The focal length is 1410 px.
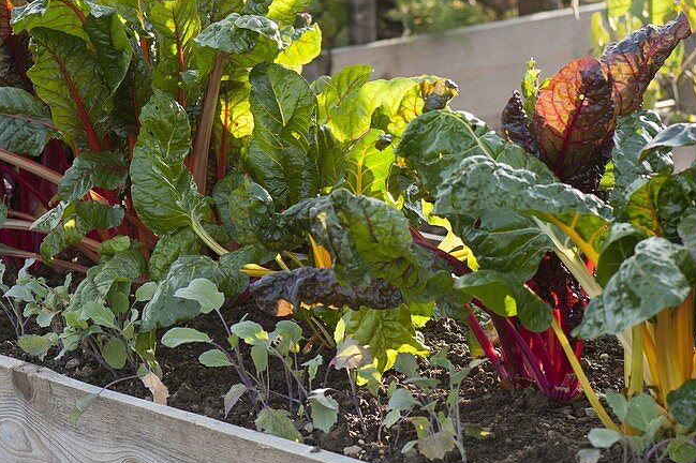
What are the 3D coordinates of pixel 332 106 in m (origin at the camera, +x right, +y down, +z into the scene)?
(-0.03, -0.23, 2.61)

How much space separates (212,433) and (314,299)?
260 mm

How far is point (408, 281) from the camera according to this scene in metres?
2.12

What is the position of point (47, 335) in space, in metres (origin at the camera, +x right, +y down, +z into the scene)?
(-0.52, 0.18, 2.44)

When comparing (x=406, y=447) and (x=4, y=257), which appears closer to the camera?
(x=406, y=447)

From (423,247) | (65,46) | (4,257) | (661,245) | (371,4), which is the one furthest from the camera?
(371,4)

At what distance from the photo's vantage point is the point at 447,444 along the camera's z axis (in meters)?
2.04

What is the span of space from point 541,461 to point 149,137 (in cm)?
93

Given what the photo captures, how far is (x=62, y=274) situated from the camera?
303 centimetres

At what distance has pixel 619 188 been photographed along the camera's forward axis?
6.97ft

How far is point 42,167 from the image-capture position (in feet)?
9.14

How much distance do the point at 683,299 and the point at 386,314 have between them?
0.60 m

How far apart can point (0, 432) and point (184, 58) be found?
2.49 ft

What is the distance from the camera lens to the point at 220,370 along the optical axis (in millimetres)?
2580

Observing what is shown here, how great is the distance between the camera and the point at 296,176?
8.36 feet

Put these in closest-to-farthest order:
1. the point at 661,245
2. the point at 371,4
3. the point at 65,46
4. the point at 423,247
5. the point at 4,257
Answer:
the point at 661,245 → the point at 423,247 → the point at 65,46 → the point at 4,257 → the point at 371,4

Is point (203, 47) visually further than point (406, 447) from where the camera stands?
Yes

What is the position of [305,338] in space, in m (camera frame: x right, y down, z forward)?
(-0.08, 0.20, 2.67)

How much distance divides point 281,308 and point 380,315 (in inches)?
8.4

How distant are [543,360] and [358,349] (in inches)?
13.4

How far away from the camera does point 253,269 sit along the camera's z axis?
2.48m

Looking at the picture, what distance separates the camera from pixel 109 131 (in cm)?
279

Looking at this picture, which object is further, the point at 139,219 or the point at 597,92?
the point at 139,219
